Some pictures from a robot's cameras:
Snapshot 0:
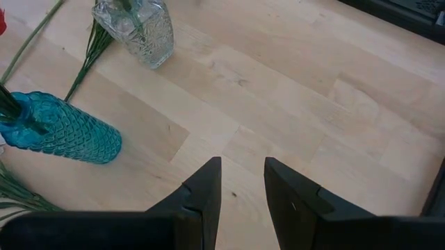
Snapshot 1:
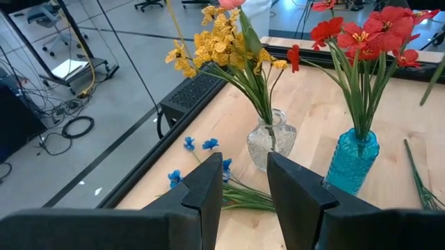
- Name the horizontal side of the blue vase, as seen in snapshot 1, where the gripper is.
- left
